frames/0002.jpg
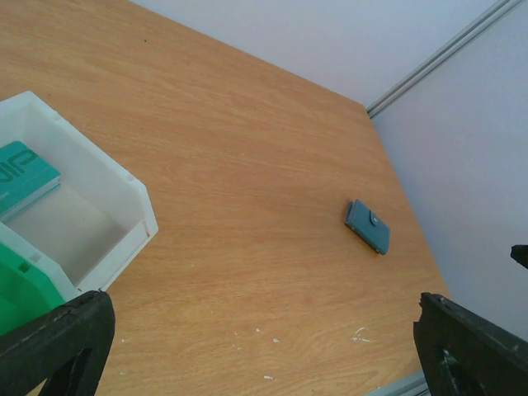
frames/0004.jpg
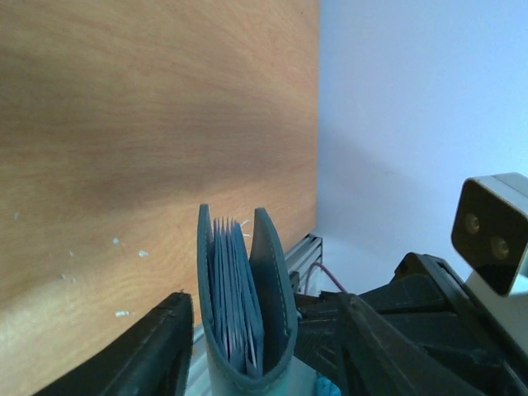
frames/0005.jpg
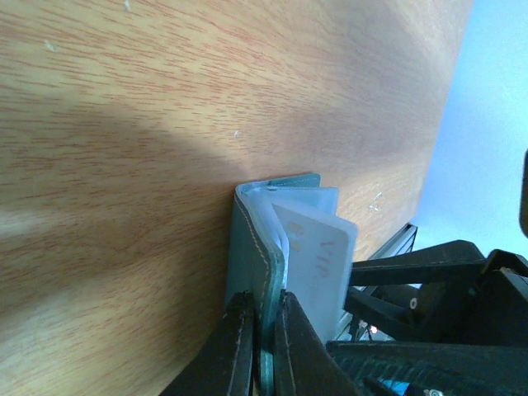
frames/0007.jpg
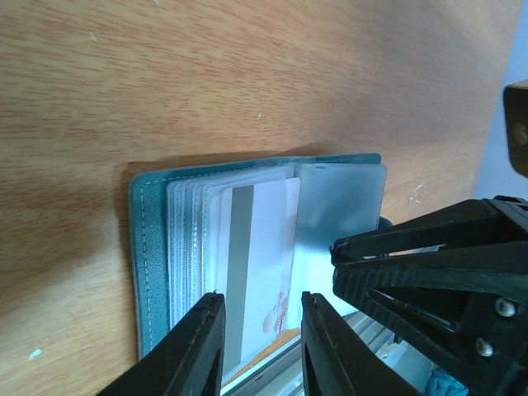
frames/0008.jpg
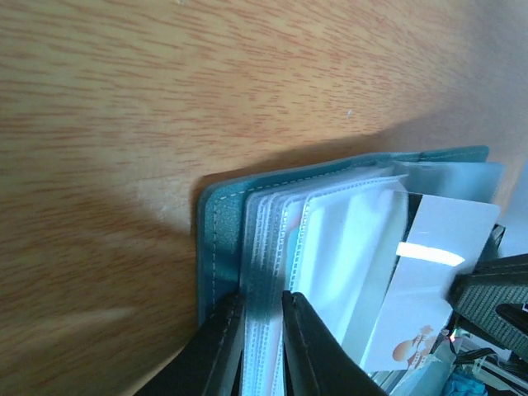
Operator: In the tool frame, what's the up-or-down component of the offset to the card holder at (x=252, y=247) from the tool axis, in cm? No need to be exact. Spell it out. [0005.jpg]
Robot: up one centimetre
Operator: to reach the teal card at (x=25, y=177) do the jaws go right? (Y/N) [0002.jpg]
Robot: N
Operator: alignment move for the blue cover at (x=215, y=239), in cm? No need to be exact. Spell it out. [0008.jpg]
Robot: left one centimetre / up three centimetres
